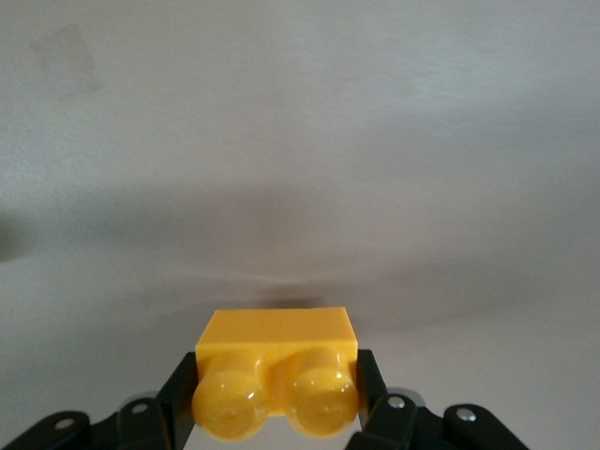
Input: When you look at this photo, can you tell me which of the two, the yellow block at (277, 353) or the spot at pixel (326, 111), is positioned farther away from the camera that took it? Use a full sentence.
Output: Seen from the camera, of the yellow block at (277, 353) and the spot at pixel (326, 111) the further one is the spot at pixel (326, 111).
Input: Which is nearer to us in this shot, the spot at pixel (202, 101) or the spot at pixel (535, 282)? Use a full sentence.
Output: Comparing how far the spot at pixel (202, 101) and the spot at pixel (535, 282) are from the camera, the nearer is the spot at pixel (202, 101).
Input: Give me the range from the camera to the spot at pixel (104, 304). (Unit: cm) Use a full sentence.
Output: The distance between the lens and the spot at pixel (104, 304) is 19.6 cm.
Input: Which of these is closer to the viewer: the spot at pixel (364, 397) or the spot at pixel (338, 110)? Use a full sentence.
Output: Out of the spot at pixel (364, 397) and the spot at pixel (338, 110), closest to the camera is the spot at pixel (364, 397).
Input: What's the camera depth reading for the spot at pixel (389, 26)? (Unit: cm) Use a full sentence.
Output: The distance from the camera to the spot at pixel (389, 26) is 17.4 cm.
Input: Determine the distance from the yellow block at (277, 353) to the spot at pixel (389, 26). (Unit: cm) Use a full sentence.
Output: The actual distance between the yellow block at (277, 353) and the spot at pixel (389, 26) is close to 15.8 cm.
Input: Please determine how far apart the spot at pixel (364, 397) and the spot at pixel (338, 110) are. (Unit: cm) Use a full sentence.
Output: The actual distance between the spot at pixel (364, 397) and the spot at pixel (338, 110) is close to 13.0 cm.
